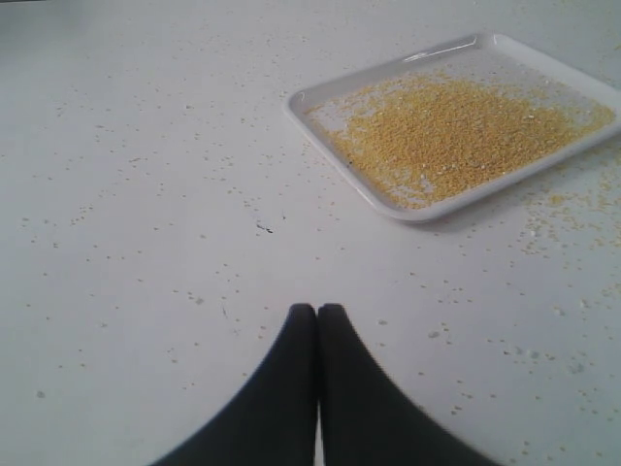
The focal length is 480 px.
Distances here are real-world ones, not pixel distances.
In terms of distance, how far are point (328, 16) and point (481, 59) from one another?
0.661ft

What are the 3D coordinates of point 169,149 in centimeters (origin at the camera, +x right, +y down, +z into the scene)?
(-11.8, -5.1, 40.2)

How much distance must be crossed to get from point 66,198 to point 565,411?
1.142 ft

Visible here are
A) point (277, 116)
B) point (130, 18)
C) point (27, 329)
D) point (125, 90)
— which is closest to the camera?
point (27, 329)

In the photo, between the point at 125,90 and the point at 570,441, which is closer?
the point at 570,441

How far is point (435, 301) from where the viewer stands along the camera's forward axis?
0.282 meters

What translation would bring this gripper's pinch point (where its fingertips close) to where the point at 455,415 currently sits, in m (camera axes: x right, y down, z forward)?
(0.069, 0.067, 0.115)

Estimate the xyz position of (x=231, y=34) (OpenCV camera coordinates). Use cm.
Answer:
(-9.2, -20.8, 56.4)

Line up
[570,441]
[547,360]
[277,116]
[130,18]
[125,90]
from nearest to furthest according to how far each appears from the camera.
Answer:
[570,441] < [547,360] < [277,116] < [125,90] < [130,18]

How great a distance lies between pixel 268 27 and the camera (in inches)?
22.54

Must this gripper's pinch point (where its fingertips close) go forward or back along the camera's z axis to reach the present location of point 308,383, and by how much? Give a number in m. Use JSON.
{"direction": "back", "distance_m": 0.038}

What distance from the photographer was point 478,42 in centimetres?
50.3

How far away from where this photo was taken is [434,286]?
11.39 inches

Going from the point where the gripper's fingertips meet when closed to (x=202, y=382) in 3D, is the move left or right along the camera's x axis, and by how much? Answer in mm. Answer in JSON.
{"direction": "left", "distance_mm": 58}

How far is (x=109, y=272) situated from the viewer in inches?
12.08

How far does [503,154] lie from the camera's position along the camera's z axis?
14.57 inches

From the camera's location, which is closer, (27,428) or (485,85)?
(27,428)

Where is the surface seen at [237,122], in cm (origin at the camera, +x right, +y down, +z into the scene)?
(-6.5, -7.9, 42.9)

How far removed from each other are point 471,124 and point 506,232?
0.119m

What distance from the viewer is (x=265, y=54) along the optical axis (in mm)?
523

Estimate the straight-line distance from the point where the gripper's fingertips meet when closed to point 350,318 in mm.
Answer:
160

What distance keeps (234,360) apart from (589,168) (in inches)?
11.60

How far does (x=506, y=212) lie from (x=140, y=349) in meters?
0.251

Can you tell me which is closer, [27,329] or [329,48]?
[27,329]

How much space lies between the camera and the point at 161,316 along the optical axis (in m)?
0.281

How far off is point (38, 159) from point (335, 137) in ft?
0.808

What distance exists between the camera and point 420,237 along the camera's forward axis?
0.319m
